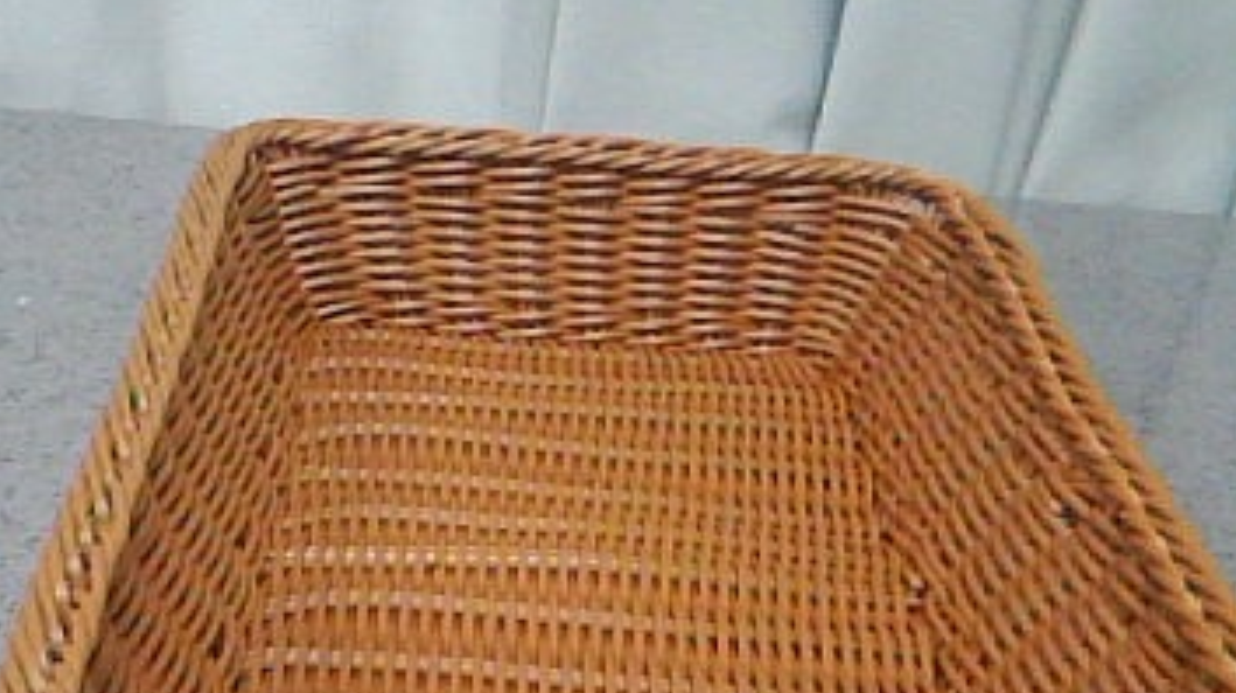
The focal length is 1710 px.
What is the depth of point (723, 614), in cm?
43.5
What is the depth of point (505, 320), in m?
0.557
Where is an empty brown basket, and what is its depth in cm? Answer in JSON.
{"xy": [656, 547], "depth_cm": 45.8}
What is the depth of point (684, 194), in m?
0.547
